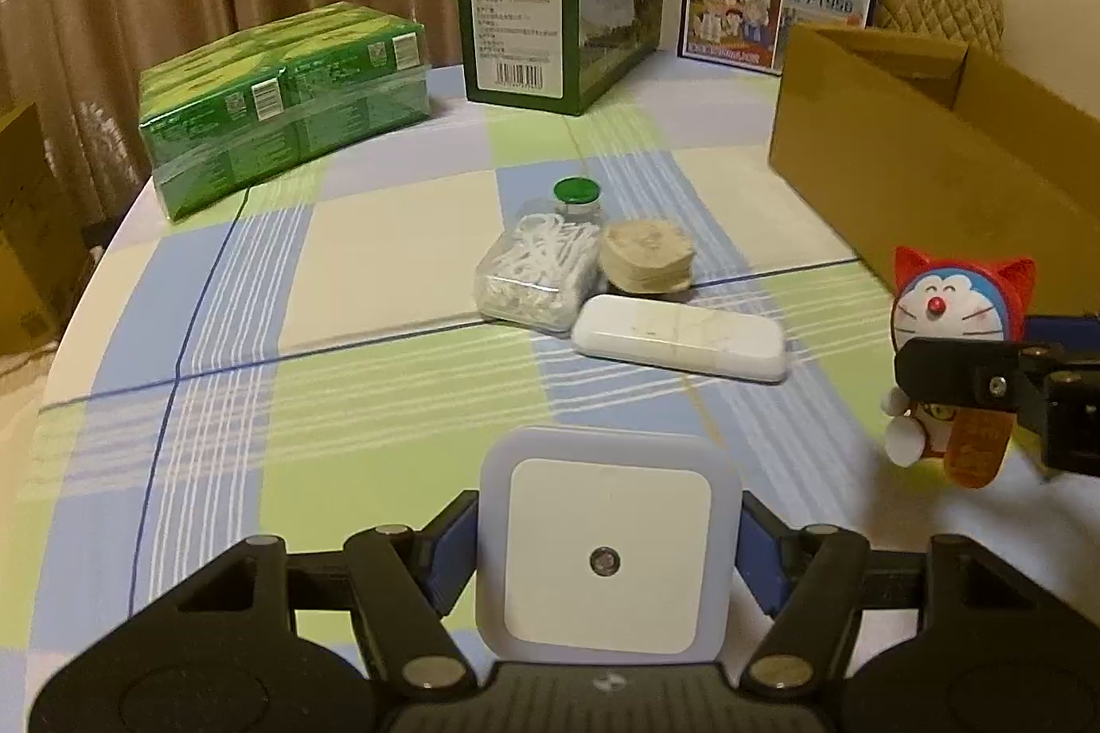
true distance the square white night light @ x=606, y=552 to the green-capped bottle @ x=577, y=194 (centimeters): 27.9
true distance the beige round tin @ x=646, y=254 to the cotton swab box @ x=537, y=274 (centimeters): 6.0
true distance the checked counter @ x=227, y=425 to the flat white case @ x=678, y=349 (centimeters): 24.3
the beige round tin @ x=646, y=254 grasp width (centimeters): 5.2
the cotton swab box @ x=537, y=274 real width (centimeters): 6.5
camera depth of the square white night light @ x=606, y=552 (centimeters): 13.3
